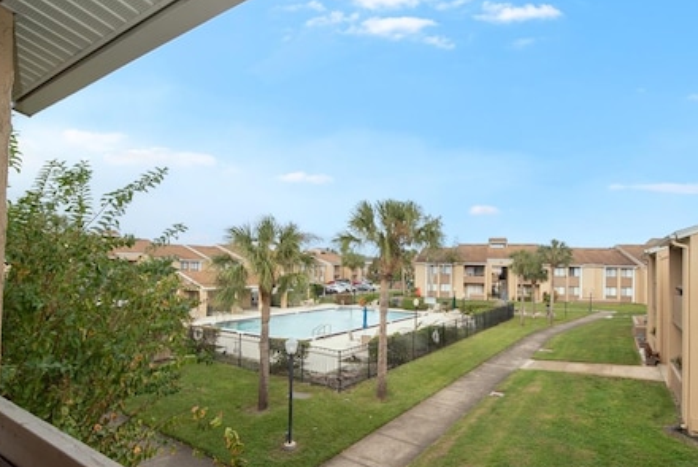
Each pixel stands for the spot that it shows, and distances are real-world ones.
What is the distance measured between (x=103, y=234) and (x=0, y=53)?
7.09 feet

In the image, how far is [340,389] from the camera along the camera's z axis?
533 inches

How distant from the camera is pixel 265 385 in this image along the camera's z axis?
12.0 metres

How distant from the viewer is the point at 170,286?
15.3ft

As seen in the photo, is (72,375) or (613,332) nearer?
(72,375)

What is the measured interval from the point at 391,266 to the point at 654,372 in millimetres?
11258

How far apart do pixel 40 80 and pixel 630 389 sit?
1591 cm

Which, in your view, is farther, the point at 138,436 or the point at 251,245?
the point at 251,245

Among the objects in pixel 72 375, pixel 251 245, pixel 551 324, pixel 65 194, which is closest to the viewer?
pixel 72 375

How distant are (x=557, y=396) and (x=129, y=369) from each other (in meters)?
12.6

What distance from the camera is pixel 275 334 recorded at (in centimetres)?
2811

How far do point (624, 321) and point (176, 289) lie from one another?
34353mm

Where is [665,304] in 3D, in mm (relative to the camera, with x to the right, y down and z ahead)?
(12417, 2758, 15052)

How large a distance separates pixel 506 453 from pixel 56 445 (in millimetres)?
9633

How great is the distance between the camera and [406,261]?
13077mm

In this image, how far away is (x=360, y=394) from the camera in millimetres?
13158

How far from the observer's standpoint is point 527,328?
90.7 feet

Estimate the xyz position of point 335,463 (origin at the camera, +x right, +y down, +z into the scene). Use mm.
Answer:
(-256, 4841, 8724)

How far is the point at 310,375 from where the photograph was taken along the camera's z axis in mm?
14894

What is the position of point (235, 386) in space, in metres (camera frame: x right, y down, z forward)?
(-3.67, 5.15, 14.47)

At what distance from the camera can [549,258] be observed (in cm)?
3740

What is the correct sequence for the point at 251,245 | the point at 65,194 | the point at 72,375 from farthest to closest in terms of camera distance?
the point at 251,245, the point at 65,194, the point at 72,375
